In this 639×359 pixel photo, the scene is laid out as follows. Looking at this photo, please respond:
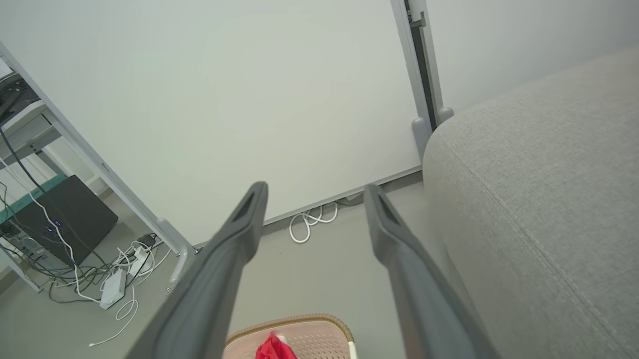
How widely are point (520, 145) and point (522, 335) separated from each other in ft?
0.690

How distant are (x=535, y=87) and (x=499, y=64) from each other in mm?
316

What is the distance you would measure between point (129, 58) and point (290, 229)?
711mm

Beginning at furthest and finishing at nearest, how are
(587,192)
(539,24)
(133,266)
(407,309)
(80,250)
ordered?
(80,250), (133,266), (539,24), (587,192), (407,309)

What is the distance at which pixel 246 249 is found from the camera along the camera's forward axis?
0.081 meters

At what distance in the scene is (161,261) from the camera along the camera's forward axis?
3.708 feet

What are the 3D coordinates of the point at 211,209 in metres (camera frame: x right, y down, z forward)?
(-0.384, 0.113, 0.877)

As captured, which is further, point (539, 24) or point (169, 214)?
point (169, 214)

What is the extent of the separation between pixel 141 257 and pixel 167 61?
1014mm

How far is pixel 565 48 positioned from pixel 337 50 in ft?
2.002

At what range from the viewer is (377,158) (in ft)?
2.565

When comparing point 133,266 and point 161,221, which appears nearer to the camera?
point 161,221

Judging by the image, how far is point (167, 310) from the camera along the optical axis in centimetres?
5.6

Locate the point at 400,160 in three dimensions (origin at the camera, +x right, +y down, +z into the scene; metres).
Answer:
(0.268, -0.058, 0.787)

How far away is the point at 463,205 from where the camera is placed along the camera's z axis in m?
0.322

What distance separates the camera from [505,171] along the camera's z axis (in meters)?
0.279

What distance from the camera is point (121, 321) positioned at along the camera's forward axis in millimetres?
906

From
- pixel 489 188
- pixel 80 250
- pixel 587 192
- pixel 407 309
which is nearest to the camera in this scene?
pixel 407 309

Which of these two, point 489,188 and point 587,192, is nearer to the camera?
point 587,192

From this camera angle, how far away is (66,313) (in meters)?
1.109

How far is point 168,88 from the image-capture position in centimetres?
65.1

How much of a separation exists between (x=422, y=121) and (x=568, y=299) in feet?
1.995

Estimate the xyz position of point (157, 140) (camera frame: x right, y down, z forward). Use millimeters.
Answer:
(-488, -114, 732)
